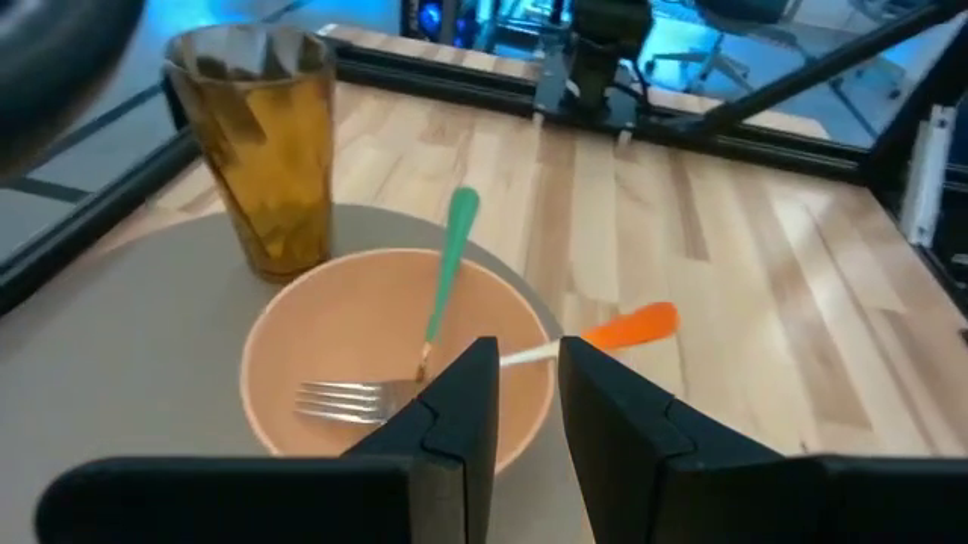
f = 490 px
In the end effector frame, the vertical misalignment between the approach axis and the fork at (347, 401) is 0.103m down.
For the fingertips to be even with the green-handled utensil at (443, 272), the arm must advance 0.175m.
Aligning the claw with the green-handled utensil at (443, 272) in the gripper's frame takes 0.036m left and 0.041m down.
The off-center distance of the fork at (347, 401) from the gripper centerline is 0.089m left.
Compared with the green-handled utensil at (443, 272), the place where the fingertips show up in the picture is lower.
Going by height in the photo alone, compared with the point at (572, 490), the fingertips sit higher.
